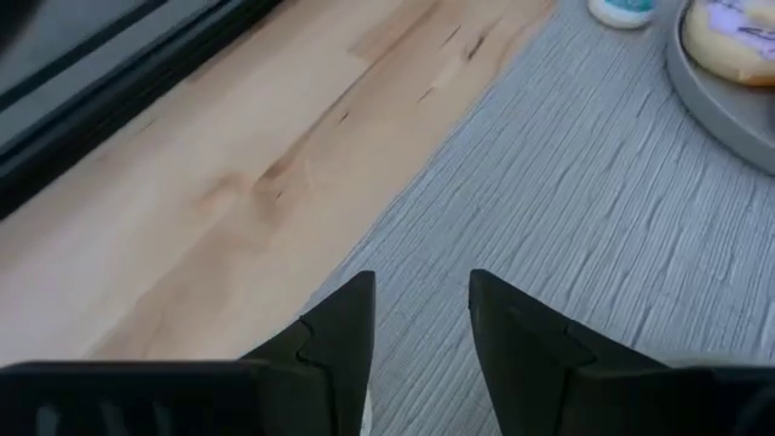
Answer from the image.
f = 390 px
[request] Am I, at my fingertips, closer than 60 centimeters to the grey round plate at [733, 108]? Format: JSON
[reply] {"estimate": true}
